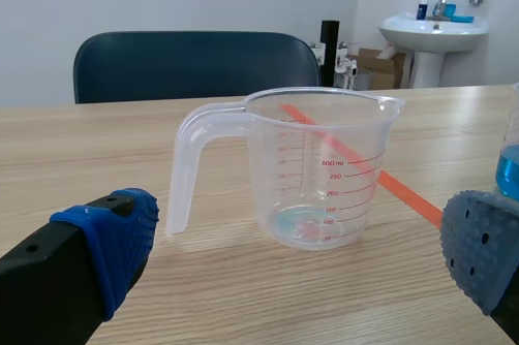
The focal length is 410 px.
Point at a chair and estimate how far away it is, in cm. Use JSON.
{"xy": [195, 61], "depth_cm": 73.7}
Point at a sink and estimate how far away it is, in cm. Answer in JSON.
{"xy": [433, 32], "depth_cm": 213.2}
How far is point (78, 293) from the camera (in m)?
0.091
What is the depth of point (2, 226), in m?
0.277
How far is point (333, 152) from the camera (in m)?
0.215
